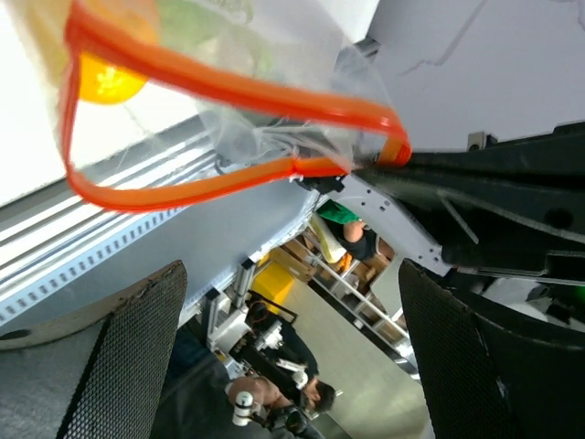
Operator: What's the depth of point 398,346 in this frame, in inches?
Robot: Depth: 155.7 in.
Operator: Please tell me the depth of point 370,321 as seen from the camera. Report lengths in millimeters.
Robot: Approximately 4079 mm.
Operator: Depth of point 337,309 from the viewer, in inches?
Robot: About 164.9 in from the camera.
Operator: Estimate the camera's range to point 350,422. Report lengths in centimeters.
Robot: Roughly 419.0 cm from the viewpoint.
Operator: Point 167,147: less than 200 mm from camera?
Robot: No.
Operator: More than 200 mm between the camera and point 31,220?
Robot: Yes.
